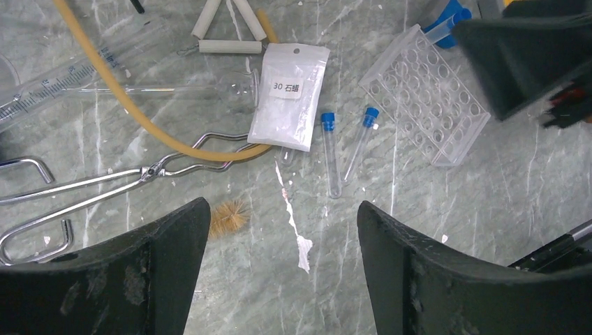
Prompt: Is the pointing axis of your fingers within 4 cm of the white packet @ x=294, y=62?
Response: yes

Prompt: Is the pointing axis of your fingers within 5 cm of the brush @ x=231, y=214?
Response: no

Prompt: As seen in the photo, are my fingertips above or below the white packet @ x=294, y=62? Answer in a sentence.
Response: The fingertips appear below the white packet @ x=294, y=62 in the photo.

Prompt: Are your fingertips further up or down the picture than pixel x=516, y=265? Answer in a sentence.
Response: The fingertips are further up in the picture.

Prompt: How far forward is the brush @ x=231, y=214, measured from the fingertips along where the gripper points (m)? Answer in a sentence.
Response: Looking down the gripper's axis, the fingertips are behind the brush @ x=231, y=214 by 0.051 m.

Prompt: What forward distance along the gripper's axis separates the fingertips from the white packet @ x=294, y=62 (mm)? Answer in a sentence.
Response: Measured along the approach axis, the fingertips are short of the white packet @ x=294, y=62 by 162 mm.

